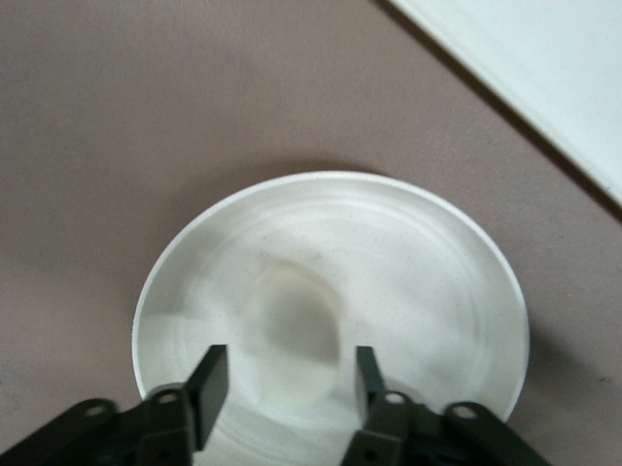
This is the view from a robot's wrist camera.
Find the depth of the plate at pixel (437, 262). (in centimeters)
Don't guess: give none if it isn't shown. ~18cm
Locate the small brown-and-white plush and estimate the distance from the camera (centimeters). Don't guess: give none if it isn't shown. none
Is pixel (194, 237) nearer than 40cm to the camera or not? (yes/no) yes
Guess how far the tray at pixel (544, 77) is from the lens. (in centimeters)
Don't guess: give none if it isn't shown. ~17cm
Along the viewing direction, how far away is pixel (248, 166) (centimeters)? ~18cm
